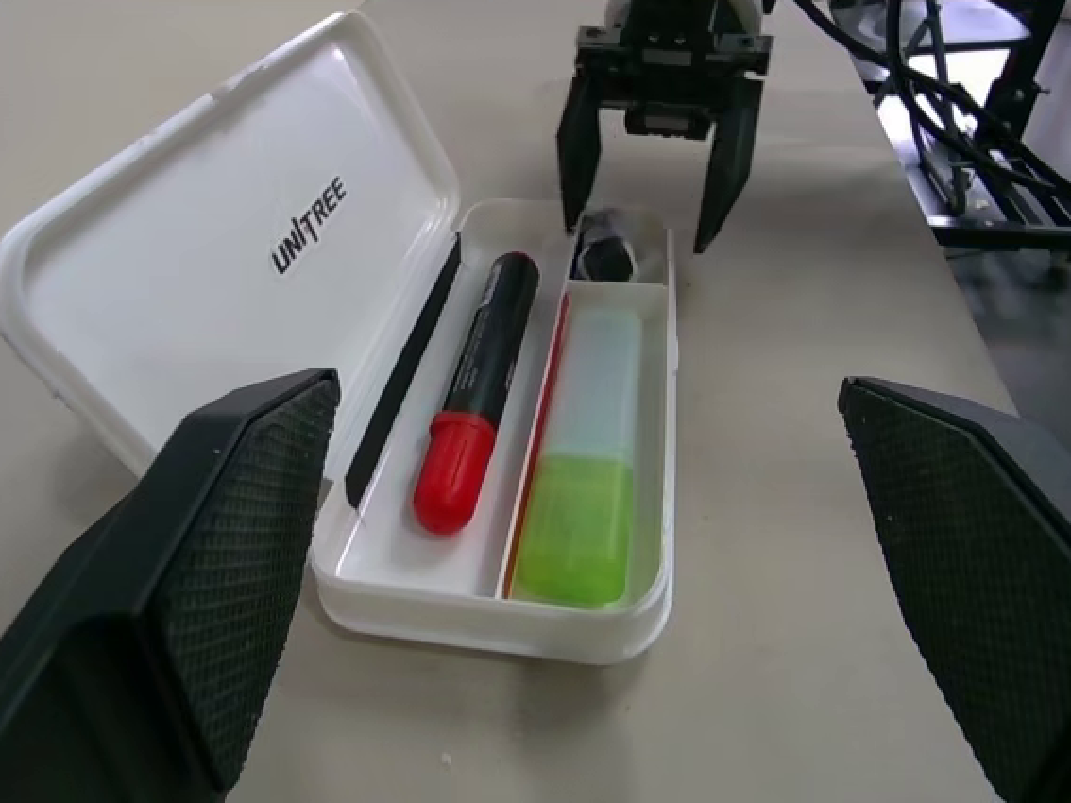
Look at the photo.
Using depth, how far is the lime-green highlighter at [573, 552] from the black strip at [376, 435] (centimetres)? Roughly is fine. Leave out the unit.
7
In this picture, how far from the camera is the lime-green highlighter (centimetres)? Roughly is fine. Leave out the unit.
17
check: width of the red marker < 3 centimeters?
yes
